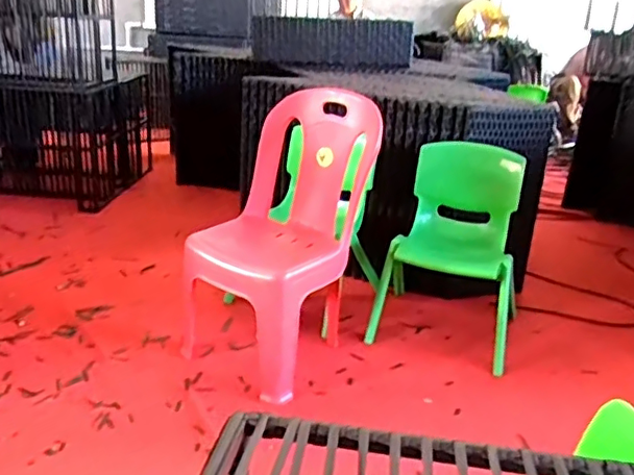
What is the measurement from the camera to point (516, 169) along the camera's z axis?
5.430ft

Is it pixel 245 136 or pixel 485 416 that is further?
pixel 245 136

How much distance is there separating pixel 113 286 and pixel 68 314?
193 millimetres

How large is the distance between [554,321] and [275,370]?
88.0 centimetres

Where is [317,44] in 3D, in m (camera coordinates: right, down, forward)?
(0.002, -0.819, 2.621)

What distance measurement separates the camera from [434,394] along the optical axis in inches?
58.13

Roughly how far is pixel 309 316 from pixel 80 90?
1.475 metres

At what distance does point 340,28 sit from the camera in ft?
8.384

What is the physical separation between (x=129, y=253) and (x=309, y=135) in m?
0.913

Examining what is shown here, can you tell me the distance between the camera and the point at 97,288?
6.189ft

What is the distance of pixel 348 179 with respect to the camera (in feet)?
5.129

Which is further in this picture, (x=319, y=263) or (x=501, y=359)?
(x=501, y=359)

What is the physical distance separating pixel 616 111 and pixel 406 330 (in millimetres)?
1338

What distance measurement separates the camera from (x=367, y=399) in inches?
58.41

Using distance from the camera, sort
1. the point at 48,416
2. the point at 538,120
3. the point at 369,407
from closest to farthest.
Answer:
the point at 48,416 < the point at 369,407 < the point at 538,120

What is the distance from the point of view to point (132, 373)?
58.49 inches

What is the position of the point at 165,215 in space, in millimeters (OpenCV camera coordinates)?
(-628, -93, 2563)

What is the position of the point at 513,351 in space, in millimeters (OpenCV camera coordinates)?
(532, 309, 1674)

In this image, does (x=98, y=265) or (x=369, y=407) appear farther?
(x=98, y=265)

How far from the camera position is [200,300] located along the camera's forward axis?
1.777 m

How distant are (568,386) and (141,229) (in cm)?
161.3

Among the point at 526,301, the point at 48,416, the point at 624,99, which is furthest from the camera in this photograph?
the point at 624,99

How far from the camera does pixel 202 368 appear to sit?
1526 mm
